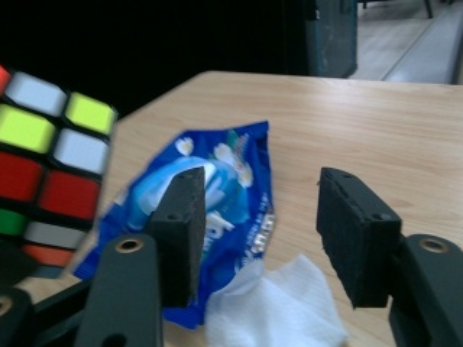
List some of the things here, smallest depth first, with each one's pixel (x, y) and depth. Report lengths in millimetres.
white tissue: [291, 305], 218 mm
blue plastic wipes packet: [236, 162], 314 mm

